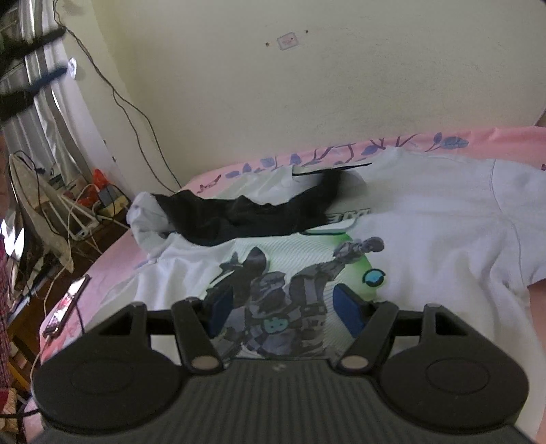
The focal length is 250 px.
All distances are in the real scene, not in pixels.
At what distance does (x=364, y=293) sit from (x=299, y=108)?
36.3 cm

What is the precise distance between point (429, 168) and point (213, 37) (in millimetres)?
448

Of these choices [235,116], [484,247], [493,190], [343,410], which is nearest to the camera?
[343,410]

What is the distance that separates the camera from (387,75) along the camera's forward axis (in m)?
0.298

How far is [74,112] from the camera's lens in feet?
2.028

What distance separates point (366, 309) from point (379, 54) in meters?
0.353

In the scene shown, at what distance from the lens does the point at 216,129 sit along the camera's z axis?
1.808ft

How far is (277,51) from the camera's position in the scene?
35.6 cm

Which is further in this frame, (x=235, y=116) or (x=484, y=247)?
(x=235, y=116)

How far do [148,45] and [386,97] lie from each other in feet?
1.900

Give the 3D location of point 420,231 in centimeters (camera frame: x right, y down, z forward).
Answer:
(11.6, 0.2, 18.9)

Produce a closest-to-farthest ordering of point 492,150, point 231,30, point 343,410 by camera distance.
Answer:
point 343,410
point 492,150
point 231,30

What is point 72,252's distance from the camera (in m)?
0.579

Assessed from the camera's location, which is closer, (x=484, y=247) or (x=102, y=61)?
(x=484, y=247)

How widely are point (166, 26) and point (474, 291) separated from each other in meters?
0.690

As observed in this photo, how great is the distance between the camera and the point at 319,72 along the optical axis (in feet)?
1.148

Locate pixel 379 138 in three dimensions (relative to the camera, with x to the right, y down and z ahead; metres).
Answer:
(0.161, -0.145, 0.373)

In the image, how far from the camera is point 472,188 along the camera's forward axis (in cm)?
20.2

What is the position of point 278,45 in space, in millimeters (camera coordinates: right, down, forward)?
(-3, -304, 347)

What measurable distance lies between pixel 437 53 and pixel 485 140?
0.137 metres

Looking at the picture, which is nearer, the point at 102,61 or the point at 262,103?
the point at 262,103

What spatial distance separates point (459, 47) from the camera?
0.682ft

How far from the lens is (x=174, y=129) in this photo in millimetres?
619
